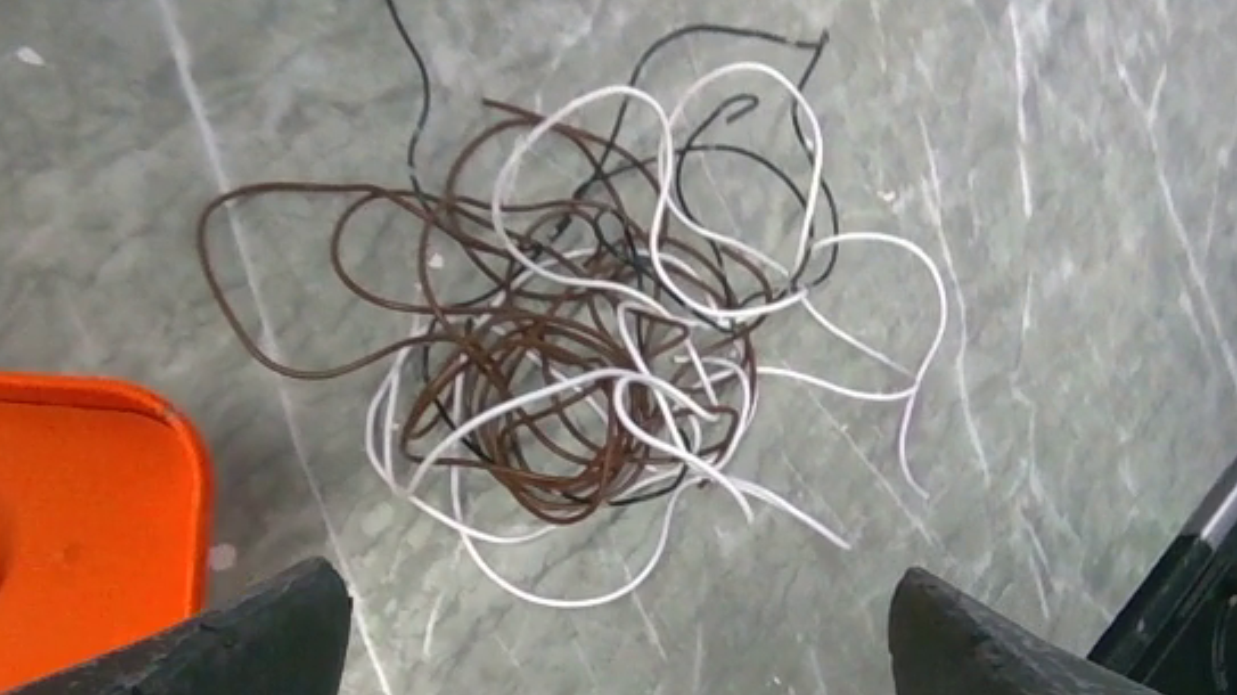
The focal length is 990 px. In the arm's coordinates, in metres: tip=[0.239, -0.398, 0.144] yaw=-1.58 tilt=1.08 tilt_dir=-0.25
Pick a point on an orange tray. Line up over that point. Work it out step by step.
Orange tray: pixel (42, 468)
Going straight down, the gripper lands at: (431, 590)
Offset right in the picture: about -0.094 m
Offset up in the picture: about 0.026 m
Picture right, in the arm's axes = (cos(yaw), sin(yaw)) = (cos(-1.58), sin(-1.58)) = (-0.009, -1.000)
Picture up, in the arm's axes = (-sin(yaw), cos(yaw)) = (1.000, -0.009)
Move = offset right * picture right + offset up * picture up = -0.094 * (-0.009, -1.000) + 0.026 * (1.000, -0.009) = (0.027, 0.094) m
Goal = tip + move = (0.239, -0.398) + (0.027, 0.094) = (0.266, -0.304) m
Length of the move = sqrt(0.027^2 + 0.094^2) = 0.098 m
Already lined up (within 0.02 m)? 0.098 >= 0.02, so no
